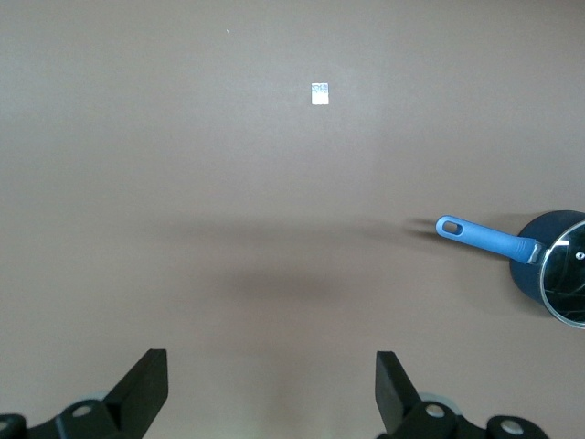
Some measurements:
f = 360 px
<question>So how far away from us is point (539,346) in this picture, in inches? Number only.</question>
<answer>24.1</answer>
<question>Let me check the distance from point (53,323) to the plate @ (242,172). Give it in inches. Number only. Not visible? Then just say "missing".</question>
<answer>missing</answer>
